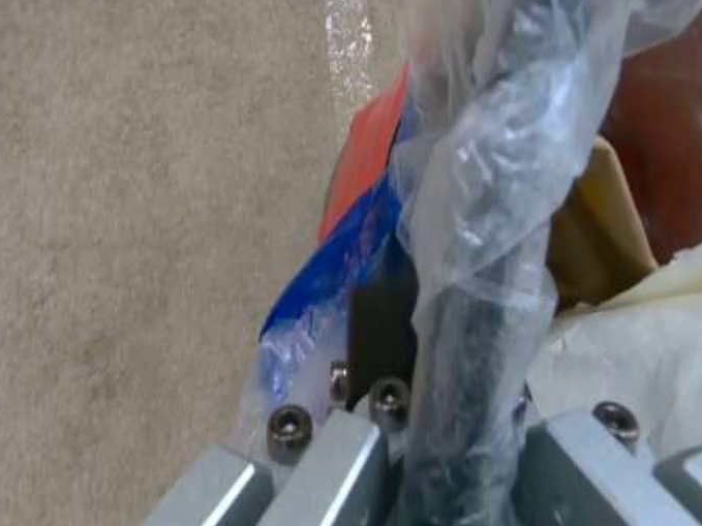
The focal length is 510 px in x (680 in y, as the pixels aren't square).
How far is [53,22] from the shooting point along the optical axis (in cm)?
44.3

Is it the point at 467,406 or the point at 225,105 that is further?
the point at 225,105

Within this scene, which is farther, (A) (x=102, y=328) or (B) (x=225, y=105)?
(B) (x=225, y=105)

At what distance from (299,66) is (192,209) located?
5.36 inches

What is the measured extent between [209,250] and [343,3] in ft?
0.709

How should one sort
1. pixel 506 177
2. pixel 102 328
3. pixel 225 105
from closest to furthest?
1. pixel 506 177
2. pixel 102 328
3. pixel 225 105

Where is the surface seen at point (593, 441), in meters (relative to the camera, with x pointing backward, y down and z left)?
(-0.082, 0.022, -0.041)

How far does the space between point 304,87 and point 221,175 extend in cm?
9.6

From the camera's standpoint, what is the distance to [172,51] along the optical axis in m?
0.449

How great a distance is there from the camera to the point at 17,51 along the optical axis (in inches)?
17.07

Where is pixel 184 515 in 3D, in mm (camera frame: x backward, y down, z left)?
(-75, 28, 25)

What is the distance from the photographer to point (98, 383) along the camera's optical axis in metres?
0.387

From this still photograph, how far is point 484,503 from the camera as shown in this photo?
0.275ft

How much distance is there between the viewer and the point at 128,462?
38.0cm

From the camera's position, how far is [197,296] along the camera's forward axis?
410 millimetres

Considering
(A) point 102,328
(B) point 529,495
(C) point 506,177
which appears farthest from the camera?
(A) point 102,328

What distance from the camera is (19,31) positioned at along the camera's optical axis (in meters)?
0.438

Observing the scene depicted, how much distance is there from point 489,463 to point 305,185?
1.216 ft

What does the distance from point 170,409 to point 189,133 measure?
0.173 metres

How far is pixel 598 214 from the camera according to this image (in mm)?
162

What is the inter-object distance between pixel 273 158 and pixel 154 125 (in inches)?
4.01

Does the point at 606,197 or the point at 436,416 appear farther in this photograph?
the point at 606,197

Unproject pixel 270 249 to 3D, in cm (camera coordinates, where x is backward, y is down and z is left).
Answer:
(-42.5, -0.8, 6.7)
